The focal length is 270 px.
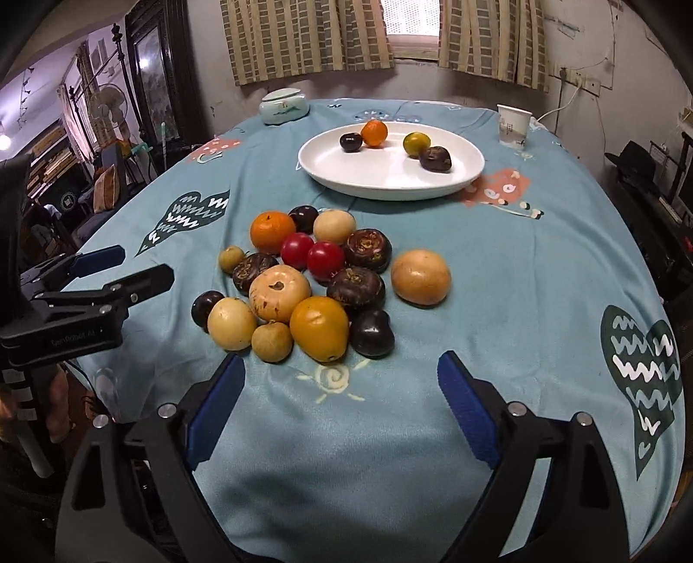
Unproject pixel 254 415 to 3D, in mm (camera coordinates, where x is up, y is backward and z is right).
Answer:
(-83, -145, -55)

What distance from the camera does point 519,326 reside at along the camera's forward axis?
0.166 meters

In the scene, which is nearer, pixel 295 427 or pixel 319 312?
pixel 295 427

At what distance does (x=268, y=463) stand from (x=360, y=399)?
0.068 m

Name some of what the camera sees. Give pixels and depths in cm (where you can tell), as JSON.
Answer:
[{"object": "brown fruit", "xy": [435, 159], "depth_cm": 30.7}, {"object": "yellow-green fruit", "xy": [417, 144], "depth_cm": 33.3}, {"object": "dark plum", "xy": [350, 142], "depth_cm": 36.9}, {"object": "paper cup", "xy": [513, 127], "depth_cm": 35.4}, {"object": "white plate", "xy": [459, 171]}, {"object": "lidded ceramic jar", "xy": [284, 105], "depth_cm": 55.7}]

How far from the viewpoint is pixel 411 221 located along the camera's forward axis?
0.258 m

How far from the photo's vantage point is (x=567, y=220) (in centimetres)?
22.3

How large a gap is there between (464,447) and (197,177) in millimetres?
539

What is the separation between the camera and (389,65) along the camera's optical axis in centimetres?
86.0

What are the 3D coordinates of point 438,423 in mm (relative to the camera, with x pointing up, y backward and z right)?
(-81, -131, 55)

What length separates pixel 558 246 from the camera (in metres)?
0.207

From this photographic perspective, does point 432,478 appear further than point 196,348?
No

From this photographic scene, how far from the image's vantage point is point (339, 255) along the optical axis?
0.210 metres

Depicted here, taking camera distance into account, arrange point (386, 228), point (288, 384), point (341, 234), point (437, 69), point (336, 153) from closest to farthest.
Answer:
point (288, 384) → point (341, 234) → point (386, 228) → point (336, 153) → point (437, 69)

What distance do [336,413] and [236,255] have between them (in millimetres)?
164

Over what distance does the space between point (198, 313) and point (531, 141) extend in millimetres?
640

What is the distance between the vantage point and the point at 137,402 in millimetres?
142

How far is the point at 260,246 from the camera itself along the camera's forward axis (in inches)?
9.43
